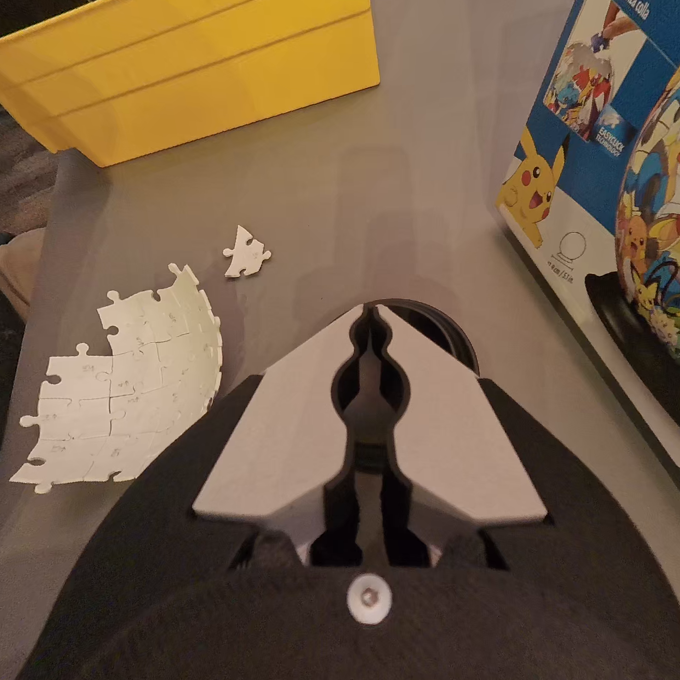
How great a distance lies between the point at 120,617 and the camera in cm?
5.3

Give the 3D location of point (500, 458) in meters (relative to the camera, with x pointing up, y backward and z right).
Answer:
(-0.024, -0.071, 0.032)

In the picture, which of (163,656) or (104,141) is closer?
(163,656)

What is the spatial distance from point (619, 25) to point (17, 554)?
0.342 meters

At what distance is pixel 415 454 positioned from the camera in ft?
0.240

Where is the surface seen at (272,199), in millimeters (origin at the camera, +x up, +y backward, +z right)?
(102, -274, -47)

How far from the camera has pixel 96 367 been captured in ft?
0.732

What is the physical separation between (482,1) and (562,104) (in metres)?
0.261

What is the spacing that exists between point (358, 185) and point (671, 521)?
0.239 meters

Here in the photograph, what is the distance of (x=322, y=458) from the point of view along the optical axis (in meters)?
0.074

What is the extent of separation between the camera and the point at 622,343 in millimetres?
131

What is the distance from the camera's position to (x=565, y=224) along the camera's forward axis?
14.8cm

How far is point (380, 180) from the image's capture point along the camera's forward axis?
248 millimetres

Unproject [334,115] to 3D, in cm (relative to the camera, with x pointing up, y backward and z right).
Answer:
(17.8, -29.6, -0.2)

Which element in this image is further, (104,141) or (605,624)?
(104,141)

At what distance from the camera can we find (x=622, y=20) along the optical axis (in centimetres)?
10.8

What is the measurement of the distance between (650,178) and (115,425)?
0.259 m

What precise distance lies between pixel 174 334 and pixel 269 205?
0.113 m

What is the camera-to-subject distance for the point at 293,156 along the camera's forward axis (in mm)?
288

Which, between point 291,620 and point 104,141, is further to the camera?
point 104,141
